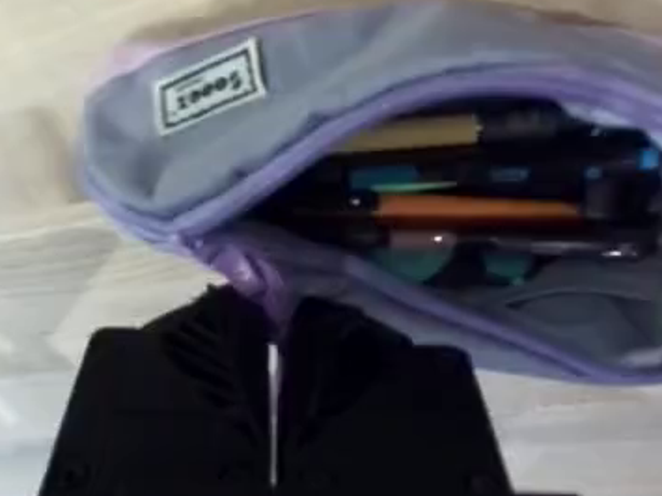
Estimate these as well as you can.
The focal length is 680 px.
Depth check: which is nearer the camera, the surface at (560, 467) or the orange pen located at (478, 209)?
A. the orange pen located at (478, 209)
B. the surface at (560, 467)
A
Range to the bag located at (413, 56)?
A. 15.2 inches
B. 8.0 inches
B
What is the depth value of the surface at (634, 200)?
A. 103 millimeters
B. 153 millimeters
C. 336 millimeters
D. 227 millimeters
D
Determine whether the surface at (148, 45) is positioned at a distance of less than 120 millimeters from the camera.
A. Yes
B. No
B
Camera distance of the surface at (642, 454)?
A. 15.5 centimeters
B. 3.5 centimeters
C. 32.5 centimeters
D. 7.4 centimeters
C
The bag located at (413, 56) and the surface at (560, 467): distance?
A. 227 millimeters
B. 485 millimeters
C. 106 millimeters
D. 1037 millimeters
A
